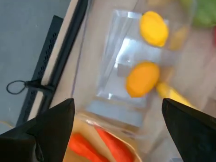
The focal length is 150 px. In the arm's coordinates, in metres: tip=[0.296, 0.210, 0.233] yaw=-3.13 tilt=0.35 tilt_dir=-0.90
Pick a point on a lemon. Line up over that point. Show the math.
Lemon: at (154, 28)
Where the gripper would land: (131, 83)
Gap right in the image ≈ 0.040 m
Gap up in the image ≈ 0.102 m
Image right, in the arm's axes = (cos(yaw), sin(yaw)) = (cos(-3.13), sin(-3.13)) = (-1.000, -0.012)
Image up, in the arm's axes = (-sin(yaw), cos(yaw)) = (0.012, -1.000)
Move = gap right × image right + gap up × image up = 0.040 × (-1.000, -0.012) + 0.102 × (0.012, -1.000) = (-0.039, -0.102) m
New position = tip + move = (0.296, 0.210) + (-0.039, -0.102) = (0.257, 0.108) m
Distance to move = √((-0.039)² + (-0.102)²) = 0.109 m
Already lined up (within 0.02 m)? 0.109 ≥ 0.02, so no
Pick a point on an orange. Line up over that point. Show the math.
Orange: at (142, 78)
Where the gripper would land: (131, 83)
Gap right in the image ≈ 0.020 m
Gap up in the image ≈ 0.009 m
Image right, in the arm's axes = (cos(yaw), sin(yaw)) = (cos(-3.13), sin(-3.13)) = (-1.000, -0.012)
Image up, in the arm's axes = (-sin(yaw), cos(yaw)) = (0.012, -1.000)
Move = gap right × image right + gap up × image up = 0.020 × (-1.000, -0.012) + 0.009 × (0.012, -1.000) = (-0.020, -0.009) m
New position = tip + move = (0.296, 0.210) + (-0.020, -0.009) = (0.276, 0.201) m
Distance to move = √((-0.020)² + (-0.009)²) = 0.022 m
Already lined up (within 0.02 m)? 0.022 ≥ 0.02, so no
